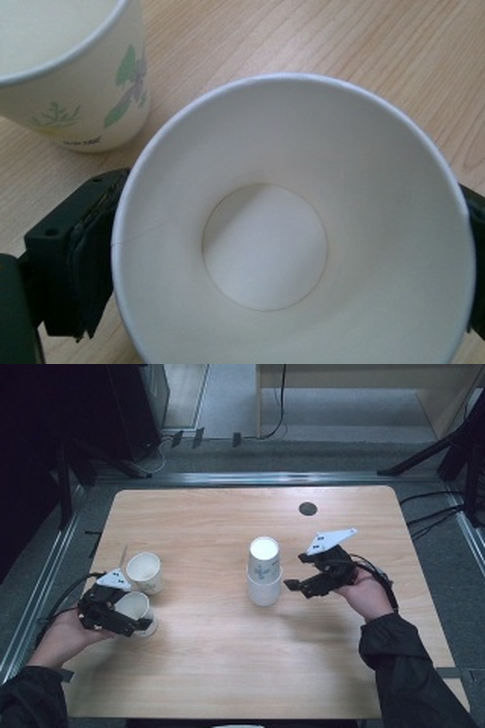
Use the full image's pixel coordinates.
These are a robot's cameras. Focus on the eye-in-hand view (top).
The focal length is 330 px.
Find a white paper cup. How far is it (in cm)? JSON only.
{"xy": [267, 251], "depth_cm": 13.3}
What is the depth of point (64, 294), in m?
0.067
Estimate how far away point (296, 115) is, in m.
0.090
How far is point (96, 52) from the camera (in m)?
0.079
